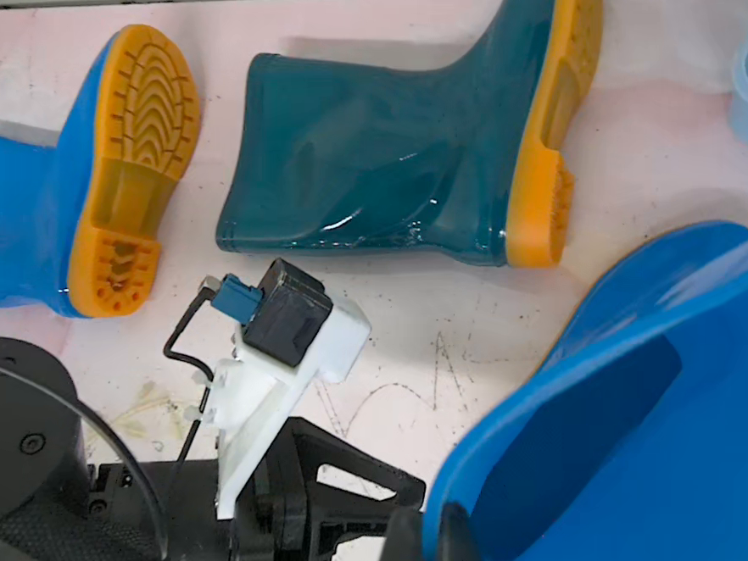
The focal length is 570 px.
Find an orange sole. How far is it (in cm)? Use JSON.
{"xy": [147, 131], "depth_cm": 48.2}
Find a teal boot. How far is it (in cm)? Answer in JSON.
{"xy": [384, 159], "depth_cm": 40.7}
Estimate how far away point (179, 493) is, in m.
0.240
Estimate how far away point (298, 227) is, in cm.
42.8
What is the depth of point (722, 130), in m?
0.383
